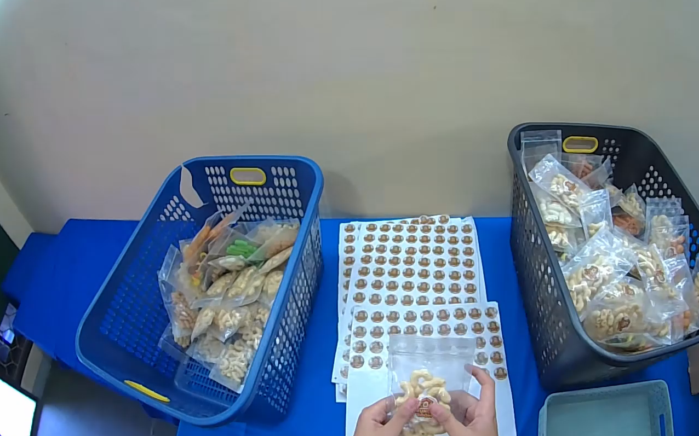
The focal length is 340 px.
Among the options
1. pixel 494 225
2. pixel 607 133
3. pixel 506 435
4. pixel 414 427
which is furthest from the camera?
pixel 494 225

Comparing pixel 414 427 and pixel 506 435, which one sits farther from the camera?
pixel 506 435

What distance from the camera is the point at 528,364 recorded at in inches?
24.28

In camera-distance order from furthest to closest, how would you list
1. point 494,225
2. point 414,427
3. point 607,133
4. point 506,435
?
point 494,225 > point 607,133 > point 506,435 > point 414,427

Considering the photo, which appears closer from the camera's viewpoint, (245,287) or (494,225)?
(245,287)

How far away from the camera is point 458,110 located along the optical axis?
782 millimetres

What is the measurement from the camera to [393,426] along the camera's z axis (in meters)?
0.332

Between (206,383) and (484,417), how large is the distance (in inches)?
25.59

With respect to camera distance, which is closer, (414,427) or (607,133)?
(414,427)

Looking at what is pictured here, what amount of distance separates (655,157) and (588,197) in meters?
0.288

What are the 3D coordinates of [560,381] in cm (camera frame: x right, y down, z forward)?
(40.4, 32.6, 50.6)

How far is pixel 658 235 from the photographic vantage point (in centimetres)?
51.0

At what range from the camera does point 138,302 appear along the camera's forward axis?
0.637m

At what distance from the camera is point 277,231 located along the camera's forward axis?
80.1 centimetres

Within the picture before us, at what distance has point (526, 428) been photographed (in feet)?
1.683

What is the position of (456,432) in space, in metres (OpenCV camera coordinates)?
(0.111, 0.239, 0.302)

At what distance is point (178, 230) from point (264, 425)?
20.35 inches

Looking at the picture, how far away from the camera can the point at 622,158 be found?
652mm

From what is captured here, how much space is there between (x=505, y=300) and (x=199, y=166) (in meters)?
0.839

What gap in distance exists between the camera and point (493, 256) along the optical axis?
0.831 meters

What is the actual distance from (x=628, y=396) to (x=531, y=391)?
0.738 feet

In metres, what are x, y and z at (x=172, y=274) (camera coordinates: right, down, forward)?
(-0.440, 0.135, 0.737)

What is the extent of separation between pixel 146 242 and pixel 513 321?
2.938ft
